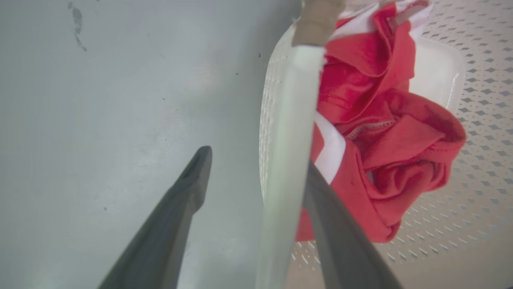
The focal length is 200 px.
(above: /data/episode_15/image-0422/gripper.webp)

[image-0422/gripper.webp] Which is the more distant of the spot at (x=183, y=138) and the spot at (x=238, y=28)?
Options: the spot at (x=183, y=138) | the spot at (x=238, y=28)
the spot at (x=183, y=138)
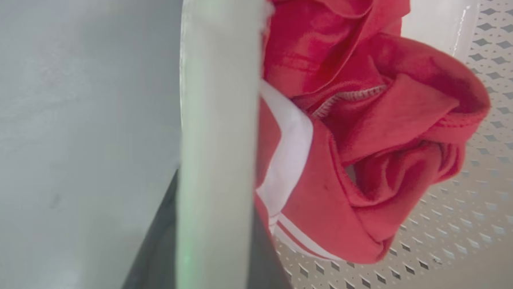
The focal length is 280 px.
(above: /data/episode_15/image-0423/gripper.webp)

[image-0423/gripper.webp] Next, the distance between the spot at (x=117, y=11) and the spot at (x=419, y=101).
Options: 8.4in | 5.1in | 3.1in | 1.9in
8.4in
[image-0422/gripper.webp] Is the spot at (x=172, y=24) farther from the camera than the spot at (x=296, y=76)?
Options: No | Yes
Yes
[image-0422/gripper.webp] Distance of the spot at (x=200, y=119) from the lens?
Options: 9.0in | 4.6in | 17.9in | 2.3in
9.0in
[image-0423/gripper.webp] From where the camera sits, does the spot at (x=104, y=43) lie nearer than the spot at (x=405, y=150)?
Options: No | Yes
No
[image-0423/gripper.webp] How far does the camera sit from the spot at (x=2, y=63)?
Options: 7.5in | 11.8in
7.5in
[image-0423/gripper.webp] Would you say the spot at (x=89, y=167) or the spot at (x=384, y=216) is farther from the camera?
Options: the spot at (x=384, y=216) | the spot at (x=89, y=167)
the spot at (x=89, y=167)
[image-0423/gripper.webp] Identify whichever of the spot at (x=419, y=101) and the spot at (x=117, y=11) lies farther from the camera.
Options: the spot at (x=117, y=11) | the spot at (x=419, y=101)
the spot at (x=117, y=11)
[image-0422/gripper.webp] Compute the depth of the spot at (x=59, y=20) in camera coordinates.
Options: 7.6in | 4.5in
7.6in
